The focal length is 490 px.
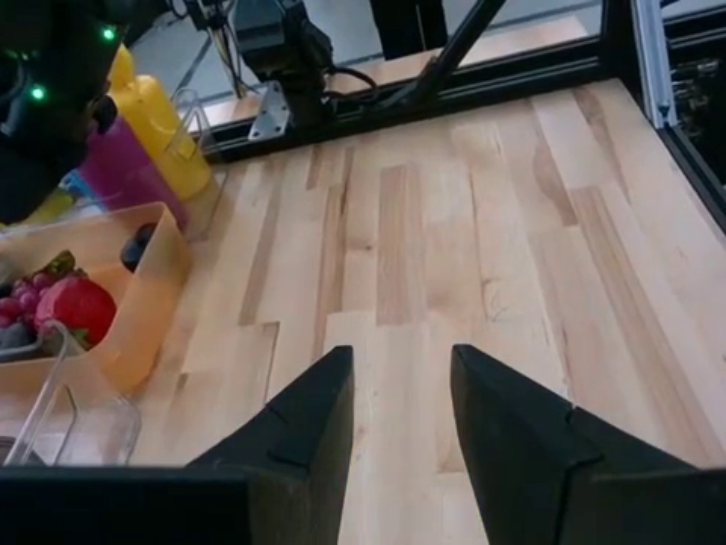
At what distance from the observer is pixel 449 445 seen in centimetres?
32.0

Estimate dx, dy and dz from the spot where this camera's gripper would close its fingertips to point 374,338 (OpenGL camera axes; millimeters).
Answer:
(0, -33, -286)

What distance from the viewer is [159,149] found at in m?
0.529

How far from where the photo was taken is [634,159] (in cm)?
45.2

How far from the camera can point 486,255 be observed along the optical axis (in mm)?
424

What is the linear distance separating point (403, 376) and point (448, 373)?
34mm

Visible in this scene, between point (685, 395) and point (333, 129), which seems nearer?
point (685, 395)

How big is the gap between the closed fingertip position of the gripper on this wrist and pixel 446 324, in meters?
0.282

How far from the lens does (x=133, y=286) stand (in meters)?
0.420

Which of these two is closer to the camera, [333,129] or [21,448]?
[21,448]

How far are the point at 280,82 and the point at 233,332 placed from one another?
31.7cm

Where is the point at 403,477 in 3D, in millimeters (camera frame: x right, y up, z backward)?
(26, -132, -314)

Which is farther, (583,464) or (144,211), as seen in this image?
(144,211)

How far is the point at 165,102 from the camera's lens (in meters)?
0.544

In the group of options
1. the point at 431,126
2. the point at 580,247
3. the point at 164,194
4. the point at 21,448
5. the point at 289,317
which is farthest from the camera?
the point at 431,126

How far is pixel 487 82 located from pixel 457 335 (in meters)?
0.348

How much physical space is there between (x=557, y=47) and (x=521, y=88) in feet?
0.268

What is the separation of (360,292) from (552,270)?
0.526 feet

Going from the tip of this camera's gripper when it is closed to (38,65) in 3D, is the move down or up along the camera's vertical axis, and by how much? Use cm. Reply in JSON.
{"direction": "up", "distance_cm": 15.2}

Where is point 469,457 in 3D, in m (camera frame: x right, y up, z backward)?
(0.020, -0.036, -0.094)

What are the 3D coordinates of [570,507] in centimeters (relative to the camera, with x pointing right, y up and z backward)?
(2.5, -2.8, -5.8)

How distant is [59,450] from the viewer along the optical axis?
0.310m

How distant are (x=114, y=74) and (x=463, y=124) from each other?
37.9 cm

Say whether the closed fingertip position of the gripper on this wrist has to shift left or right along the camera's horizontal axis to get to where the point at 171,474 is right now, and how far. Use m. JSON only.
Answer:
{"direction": "left", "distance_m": 0.023}

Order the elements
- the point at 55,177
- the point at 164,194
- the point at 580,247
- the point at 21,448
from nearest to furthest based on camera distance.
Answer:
the point at 21,448
the point at 55,177
the point at 580,247
the point at 164,194

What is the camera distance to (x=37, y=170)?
332 millimetres

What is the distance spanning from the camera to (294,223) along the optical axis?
0.526 m
